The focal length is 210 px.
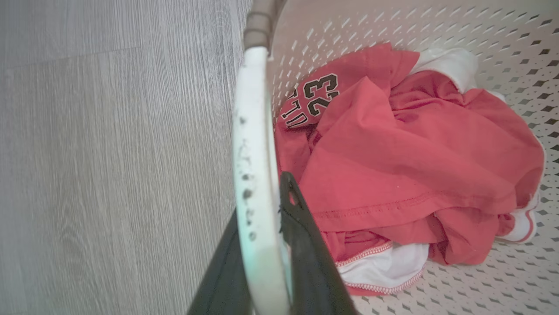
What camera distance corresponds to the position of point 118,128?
0.267m

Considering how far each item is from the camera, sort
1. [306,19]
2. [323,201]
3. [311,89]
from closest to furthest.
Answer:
[306,19] → [323,201] → [311,89]

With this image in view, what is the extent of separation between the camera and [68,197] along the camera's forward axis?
0.841 feet

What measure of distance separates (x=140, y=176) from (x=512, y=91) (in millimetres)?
429

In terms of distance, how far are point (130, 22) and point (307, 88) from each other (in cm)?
27.3

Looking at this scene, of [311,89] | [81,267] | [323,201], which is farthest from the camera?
[81,267]

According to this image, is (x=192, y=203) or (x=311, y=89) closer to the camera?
(x=311, y=89)

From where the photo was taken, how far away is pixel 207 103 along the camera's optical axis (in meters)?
0.278

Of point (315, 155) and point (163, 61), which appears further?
point (163, 61)

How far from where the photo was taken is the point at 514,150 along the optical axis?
7.00 inches

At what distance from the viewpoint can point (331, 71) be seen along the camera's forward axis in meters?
0.175

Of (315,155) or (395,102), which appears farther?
(395,102)

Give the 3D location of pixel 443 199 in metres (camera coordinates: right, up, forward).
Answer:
(0.125, -0.038, 0.158)

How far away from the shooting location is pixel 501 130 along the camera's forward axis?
181mm

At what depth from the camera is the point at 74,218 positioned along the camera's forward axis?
0.255 metres

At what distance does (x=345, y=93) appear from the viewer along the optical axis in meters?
0.159

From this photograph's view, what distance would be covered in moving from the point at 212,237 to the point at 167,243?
0.183 feet

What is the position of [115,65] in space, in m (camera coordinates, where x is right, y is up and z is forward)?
(-0.213, 0.110, 0.274)

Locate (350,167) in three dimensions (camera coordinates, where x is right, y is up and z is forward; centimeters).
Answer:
(5.3, -1.3, 15.5)

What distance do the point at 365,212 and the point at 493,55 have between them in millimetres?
201

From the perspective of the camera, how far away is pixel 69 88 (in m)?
0.267

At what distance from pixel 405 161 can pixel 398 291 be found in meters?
0.110

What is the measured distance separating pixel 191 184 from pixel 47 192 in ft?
0.598
